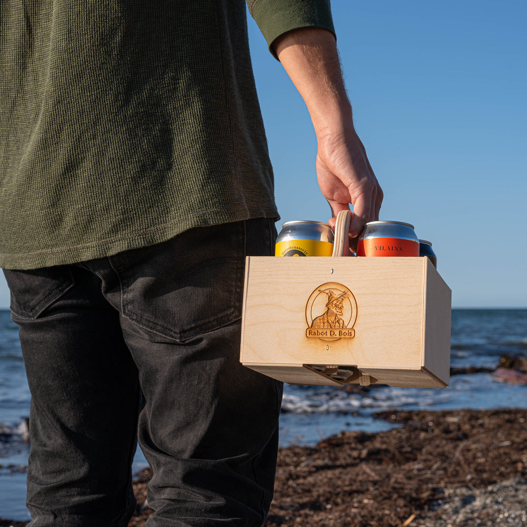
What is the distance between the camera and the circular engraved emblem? approximately 0.90 m
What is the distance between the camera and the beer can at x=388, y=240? approximately 0.92 m
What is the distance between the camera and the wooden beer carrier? approximately 0.90 m
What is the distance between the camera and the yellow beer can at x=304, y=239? approximately 0.94 m
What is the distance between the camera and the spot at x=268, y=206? approximately 0.94 m
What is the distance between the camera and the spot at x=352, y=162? approximately 0.95 m
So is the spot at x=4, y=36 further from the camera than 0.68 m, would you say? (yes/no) yes
